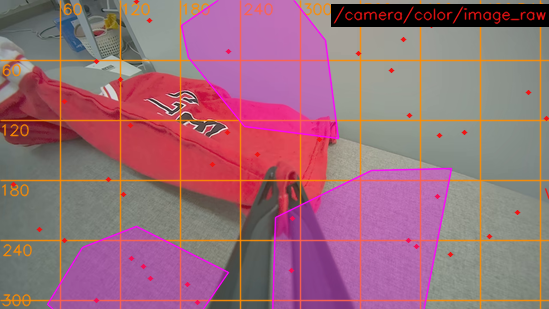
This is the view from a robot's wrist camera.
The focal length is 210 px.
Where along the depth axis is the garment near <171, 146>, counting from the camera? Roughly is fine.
Around 194mm.
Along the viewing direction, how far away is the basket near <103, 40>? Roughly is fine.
1219mm, roughly.
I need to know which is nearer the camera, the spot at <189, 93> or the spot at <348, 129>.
The spot at <189, 93> is nearer.
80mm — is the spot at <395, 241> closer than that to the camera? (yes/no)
no
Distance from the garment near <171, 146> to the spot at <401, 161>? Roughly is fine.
That's roughly 274mm.
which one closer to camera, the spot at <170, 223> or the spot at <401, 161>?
The spot at <170, 223> is closest.
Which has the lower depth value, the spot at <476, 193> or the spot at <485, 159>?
the spot at <476, 193>
